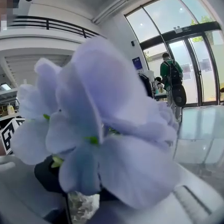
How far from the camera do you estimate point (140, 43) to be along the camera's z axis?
2491mm

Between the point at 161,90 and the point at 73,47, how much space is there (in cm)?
271.1

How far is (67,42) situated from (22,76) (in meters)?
2.237

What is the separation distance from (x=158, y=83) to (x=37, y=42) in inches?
136.17

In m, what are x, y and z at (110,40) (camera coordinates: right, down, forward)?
(0.114, -3.277, 2.786)

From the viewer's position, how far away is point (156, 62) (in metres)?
2.592

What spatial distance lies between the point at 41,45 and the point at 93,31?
8.994ft

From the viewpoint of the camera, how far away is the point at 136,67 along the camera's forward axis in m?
2.779

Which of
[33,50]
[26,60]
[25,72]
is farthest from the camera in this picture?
[25,72]

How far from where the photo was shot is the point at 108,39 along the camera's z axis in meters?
2.778

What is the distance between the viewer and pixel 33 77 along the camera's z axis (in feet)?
6.398

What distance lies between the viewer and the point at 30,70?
151.6 centimetres

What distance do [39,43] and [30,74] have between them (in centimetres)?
180.2

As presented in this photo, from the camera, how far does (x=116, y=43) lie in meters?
2.756

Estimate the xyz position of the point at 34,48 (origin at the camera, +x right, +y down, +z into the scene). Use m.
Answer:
(-1.412, -1.231, 0.727)

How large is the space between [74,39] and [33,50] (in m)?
1.042

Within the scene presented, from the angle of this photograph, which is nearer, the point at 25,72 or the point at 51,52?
the point at 51,52

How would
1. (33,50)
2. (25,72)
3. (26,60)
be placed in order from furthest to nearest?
(25,72) → (26,60) → (33,50)

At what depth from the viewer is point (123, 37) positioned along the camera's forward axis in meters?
2.516

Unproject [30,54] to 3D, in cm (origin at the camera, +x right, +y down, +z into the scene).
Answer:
(-195.0, -145.2, 94.4)

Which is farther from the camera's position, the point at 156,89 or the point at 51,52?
the point at 156,89

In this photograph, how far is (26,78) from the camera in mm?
1705
